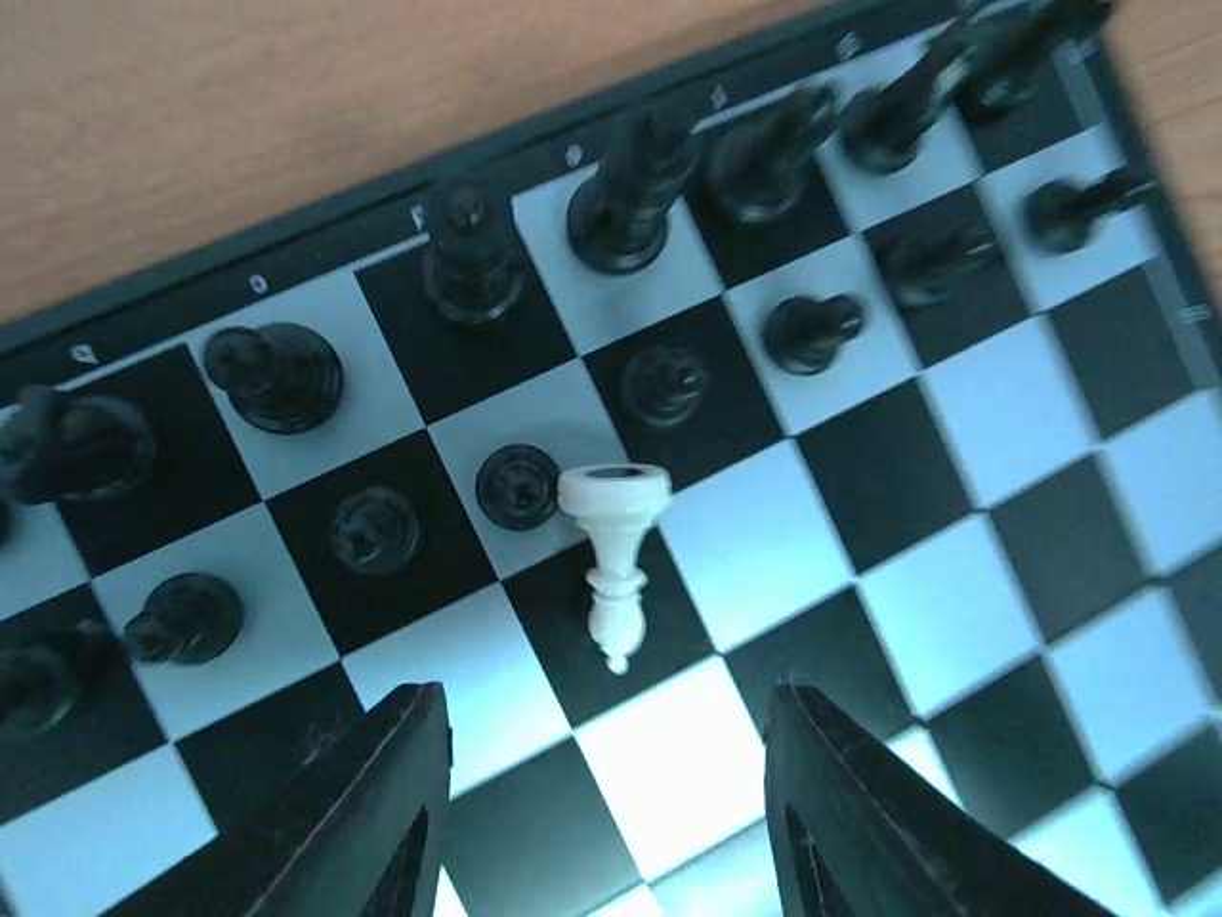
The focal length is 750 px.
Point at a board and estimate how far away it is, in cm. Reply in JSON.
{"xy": [957, 530], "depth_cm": 15.4}
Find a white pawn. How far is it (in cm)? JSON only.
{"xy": [617, 501], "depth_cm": 12.7}
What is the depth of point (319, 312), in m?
0.136
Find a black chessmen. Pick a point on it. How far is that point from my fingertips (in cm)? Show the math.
Where the fingertips would meet: pixel (609, 731), depth ≈ 9.5 cm
Black chessmen: pixel (69, 447), depth ≈ 11.1 cm
Ahead = object depth - fingertip depth = 11.1 - 9.5 = 1.6 cm
Right of the fingertips ≈ -8.1 cm
Down from the fingertips ≈ -3.6 cm
Total distance = √(ahead² + right² + down²) = √(1.6² + (-8.1)² + (-3.6)²) = 9.0 cm
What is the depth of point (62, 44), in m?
0.145
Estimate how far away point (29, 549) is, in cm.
12.7
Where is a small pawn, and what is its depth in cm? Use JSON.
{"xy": [1062, 211], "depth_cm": 15.5}
